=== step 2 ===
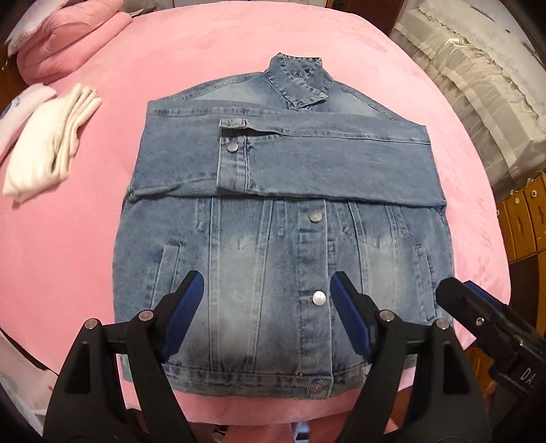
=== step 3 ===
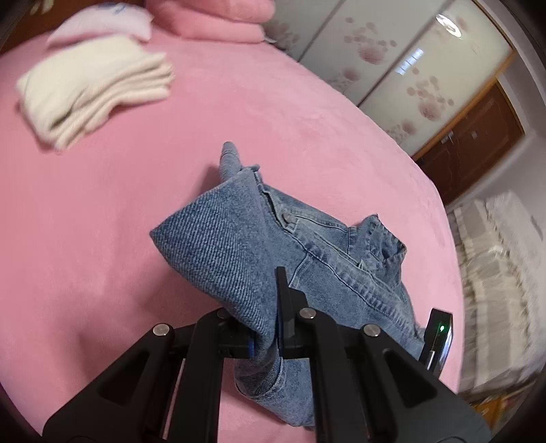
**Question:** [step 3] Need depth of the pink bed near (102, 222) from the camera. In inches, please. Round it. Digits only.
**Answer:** 8

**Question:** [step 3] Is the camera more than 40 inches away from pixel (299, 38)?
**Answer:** yes

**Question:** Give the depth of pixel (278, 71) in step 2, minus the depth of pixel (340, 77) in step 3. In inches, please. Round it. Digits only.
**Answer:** -61

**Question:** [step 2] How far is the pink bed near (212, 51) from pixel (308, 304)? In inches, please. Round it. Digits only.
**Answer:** 30

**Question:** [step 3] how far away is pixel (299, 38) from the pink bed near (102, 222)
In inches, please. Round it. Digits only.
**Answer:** 110

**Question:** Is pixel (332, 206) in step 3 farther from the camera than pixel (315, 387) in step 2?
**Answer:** yes

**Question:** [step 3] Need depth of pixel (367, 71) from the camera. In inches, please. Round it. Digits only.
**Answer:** 70

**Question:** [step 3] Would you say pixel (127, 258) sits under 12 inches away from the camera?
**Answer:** yes

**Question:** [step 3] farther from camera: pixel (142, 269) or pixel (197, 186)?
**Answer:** pixel (197, 186)

